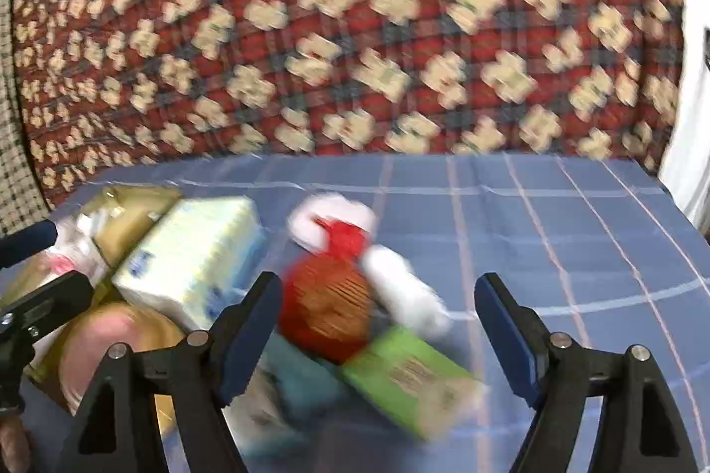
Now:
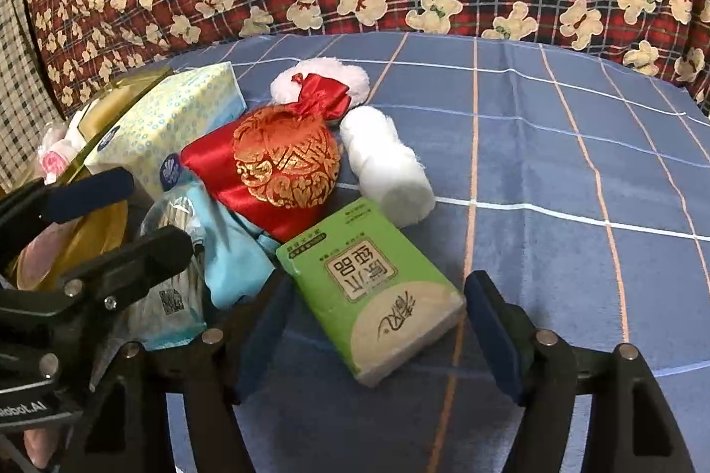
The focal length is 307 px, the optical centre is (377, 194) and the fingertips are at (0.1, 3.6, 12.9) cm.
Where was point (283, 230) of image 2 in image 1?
[339, 354]
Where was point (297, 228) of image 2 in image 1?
[350, 351]
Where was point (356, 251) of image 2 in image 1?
[406, 365]
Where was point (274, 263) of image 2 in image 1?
[338, 380]
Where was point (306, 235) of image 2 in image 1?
[364, 357]
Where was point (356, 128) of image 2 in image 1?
[380, 269]
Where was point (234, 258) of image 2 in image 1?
[305, 379]
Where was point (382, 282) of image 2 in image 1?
[429, 382]
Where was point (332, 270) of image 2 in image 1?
[391, 379]
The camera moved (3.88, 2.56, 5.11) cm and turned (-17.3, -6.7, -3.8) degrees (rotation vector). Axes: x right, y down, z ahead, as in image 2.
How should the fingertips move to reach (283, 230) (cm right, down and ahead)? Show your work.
Match in image 1: (339, 354)
Lens distortion: significant, but it mostly cancels in the depth
With the camera's turn undone = (339, 354) rotated by (17.3, 6.7, 3.8) degrees = (371, 247)
Parallax in x = 371 − 283 = 88 px
Pixels from centre = 371 − 377 = -6 px
Depth = (focal length × move right − pixels from centre × move ahead) / parallax = (307 × 3.88 − (-6) × 5.11) / 88 = (1191.16 − (-30.66)) / 88 = 1221.82 / 88 = 13.9 cm
Right of the camera ≈ -4.4 cm
Down from the camera ≈ 1.7 cm
Offset = (right, down, depth) − fingertips = (-4.4, 1.7, 13.9) − (0.1, 3.6, 12.9) = (-4.5, -1.9, 1.0) cm
Between the fingers? maybe
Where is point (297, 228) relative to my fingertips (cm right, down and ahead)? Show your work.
Match in image 1: (350, 351)
Lens distortion: significant, but it mostly cancels in the depth
With the camera's turn undone = (350, 351) rotated by (17.3, 6.7, 3.8) degrees = (381, 246)
Parallax in x = 381 − 297 = 84 px
Pixels from centre = 381 − 377 = 4 px
Depth = (focal length × move right − pixels from centre × move ahead) / parallax = (307 × 3.88 − 4 × 5.11) / 84 = (1191.16 − 20.44) / 84 = 1170.72 / 84 = 13.9 cm
Right of the camera = (x − centre x) × depth / focal length = (297 − 377) × 13.9 / 307 = -3.6 cm
Down from the camera = (y − centre y) × depth / focal length = (228 − 194) × 13.9 / 307 = 1.5 cm
Offset = (right, down, depth) − fingertips = (-3.6, 1.5, 13.9) − (0.1, 3.6, 12.9) = (-3.7, -2.1, 1.0) cm
Between the fingers? maybe
